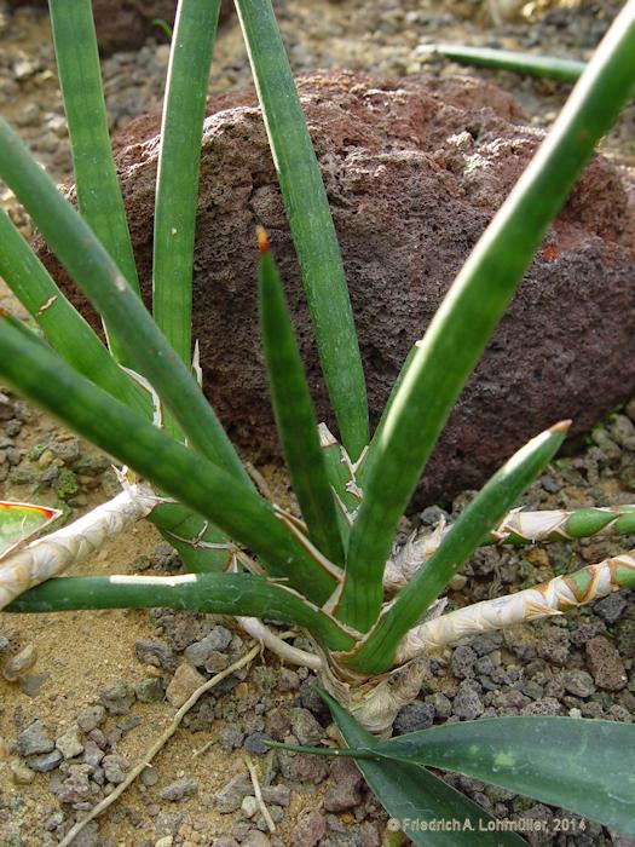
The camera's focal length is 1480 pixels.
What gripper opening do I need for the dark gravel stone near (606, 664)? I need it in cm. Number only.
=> 1.6
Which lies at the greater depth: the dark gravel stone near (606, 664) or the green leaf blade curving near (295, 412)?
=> dark gravel stone
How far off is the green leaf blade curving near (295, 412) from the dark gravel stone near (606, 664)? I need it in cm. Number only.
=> 26.6
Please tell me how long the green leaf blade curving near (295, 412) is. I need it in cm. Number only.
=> 12.4
